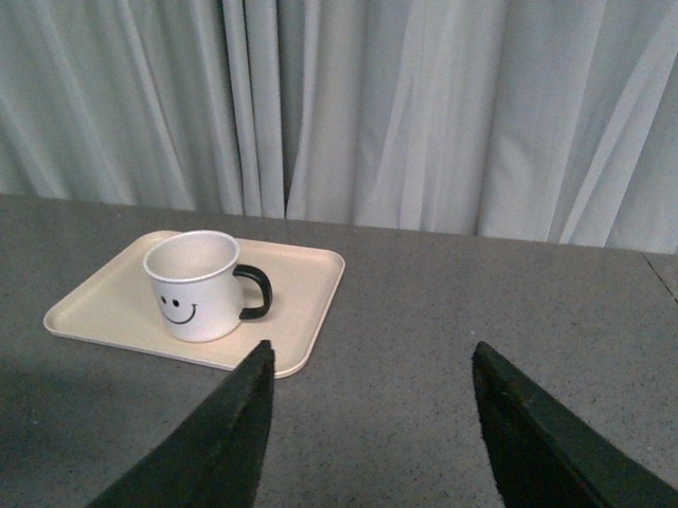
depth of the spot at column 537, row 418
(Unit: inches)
2.8

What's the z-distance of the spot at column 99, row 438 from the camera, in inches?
13.8

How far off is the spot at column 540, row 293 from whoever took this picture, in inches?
20.2

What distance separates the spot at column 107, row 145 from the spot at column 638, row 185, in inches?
31.0

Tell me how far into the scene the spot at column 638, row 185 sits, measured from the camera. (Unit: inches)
21.3

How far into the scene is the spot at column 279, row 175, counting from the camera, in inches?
25.6

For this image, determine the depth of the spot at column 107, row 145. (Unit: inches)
27.0

